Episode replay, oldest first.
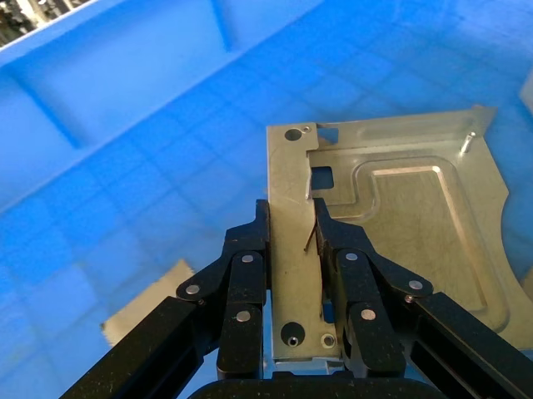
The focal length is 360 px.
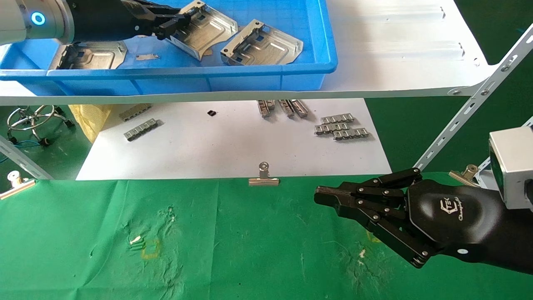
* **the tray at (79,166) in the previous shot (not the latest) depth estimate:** 268 millimetres
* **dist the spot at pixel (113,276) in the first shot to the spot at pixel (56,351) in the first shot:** 47 millimetres
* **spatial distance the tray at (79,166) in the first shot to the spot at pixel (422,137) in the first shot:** 239 millimetres
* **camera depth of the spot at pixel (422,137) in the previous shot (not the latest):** 217 millimetres
